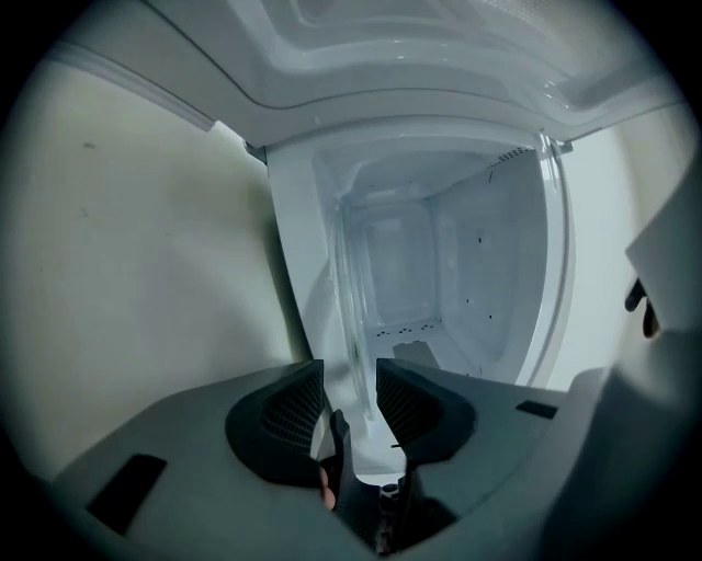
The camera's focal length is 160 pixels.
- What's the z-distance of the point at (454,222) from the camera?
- 26.9 centimeters
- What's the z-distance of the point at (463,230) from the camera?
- 25.1 centimeters
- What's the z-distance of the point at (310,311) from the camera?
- 11.5 centimeters
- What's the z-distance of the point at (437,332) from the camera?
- 34.1 centimeters
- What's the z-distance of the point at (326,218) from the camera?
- 11.5 centimeters
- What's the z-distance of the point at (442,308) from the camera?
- 35.7 centimeters
